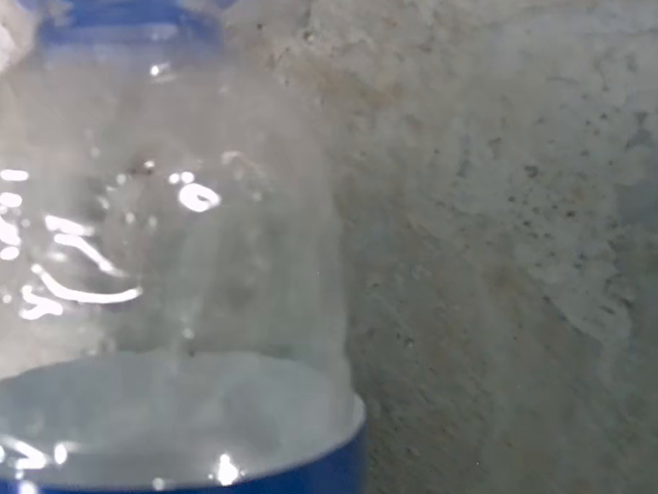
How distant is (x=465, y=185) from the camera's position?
10.3cm

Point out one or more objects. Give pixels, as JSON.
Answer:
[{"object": "blue-capped bottle", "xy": [141, 247]}]

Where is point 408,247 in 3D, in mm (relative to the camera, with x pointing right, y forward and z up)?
(12, 104, 0)

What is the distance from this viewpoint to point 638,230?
0.104 m

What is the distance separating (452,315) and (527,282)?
0.039 feet

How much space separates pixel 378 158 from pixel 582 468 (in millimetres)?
55

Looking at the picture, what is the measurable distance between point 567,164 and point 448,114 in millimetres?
18

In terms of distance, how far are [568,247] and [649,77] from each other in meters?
0.026

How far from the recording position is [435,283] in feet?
0.342

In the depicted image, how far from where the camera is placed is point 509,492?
10.8 cm

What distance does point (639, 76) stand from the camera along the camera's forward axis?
0.102 meters

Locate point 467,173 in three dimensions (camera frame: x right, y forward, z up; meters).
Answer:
(0.020, 0.103, 0.011)

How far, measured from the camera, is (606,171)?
0.103 metres

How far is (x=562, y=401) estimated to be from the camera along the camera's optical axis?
0.107 metres

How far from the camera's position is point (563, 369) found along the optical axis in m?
0.106
